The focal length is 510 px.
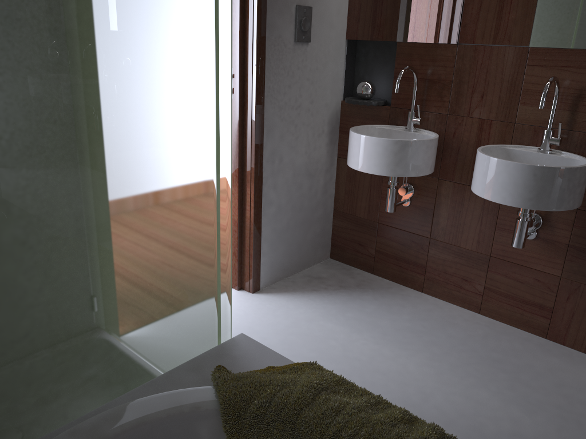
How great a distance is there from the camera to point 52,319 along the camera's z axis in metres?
1.02

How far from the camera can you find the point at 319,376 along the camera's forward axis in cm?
120

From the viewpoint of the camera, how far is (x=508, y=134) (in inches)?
88.8

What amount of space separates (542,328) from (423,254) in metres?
0.65

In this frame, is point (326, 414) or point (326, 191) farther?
point (326, 191)

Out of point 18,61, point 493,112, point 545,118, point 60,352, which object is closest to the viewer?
point 18,61

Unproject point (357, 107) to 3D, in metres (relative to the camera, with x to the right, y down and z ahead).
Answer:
(0.35, -0.61, 2.75)

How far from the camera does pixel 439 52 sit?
7.80 feet

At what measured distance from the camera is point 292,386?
3.78ft

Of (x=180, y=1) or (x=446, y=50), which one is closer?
(x=180, y=1)

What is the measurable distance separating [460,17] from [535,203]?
3.12 ft

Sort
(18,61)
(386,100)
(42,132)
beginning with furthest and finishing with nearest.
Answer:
(386,100) → (42,132) → (18,61)

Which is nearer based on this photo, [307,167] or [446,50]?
[446,50]

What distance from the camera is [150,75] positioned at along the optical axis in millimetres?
1053

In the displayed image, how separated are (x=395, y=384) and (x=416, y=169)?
926 mm

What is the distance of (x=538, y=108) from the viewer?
2150mm

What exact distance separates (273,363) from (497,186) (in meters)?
1.14

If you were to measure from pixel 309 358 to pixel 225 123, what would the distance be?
1228 millimetres

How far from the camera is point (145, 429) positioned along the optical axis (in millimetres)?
1063

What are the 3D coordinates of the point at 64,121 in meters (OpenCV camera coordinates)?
(-0.43, -0.18, 0.94)

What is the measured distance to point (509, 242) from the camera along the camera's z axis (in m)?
2.36

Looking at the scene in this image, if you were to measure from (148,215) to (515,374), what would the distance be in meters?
1.69

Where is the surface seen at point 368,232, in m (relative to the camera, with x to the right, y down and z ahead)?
(0.43, 0.07, 2.88)
